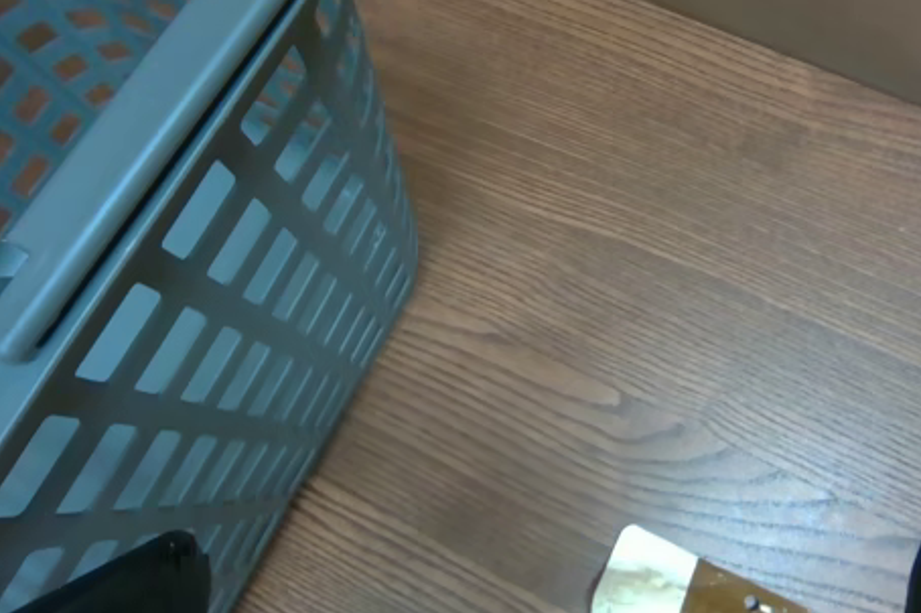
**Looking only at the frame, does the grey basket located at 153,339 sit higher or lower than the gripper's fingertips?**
higher

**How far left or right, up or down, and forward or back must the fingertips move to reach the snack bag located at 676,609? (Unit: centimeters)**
right: 6.7cm; down: 20.8cm; forward: 17.7cm

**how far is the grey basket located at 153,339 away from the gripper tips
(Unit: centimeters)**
14.6cm

